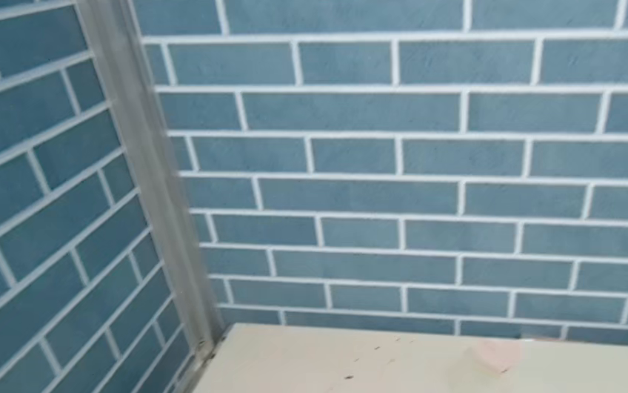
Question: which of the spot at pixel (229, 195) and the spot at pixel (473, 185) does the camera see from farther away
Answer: Looks like the spot at pixel (229, 195).

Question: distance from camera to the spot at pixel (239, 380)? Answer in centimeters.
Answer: Roughly 53.7 centimetres.

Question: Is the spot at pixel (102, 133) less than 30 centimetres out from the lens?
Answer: No.

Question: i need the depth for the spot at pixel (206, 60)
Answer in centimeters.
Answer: I'd say 51.5 centimetres.

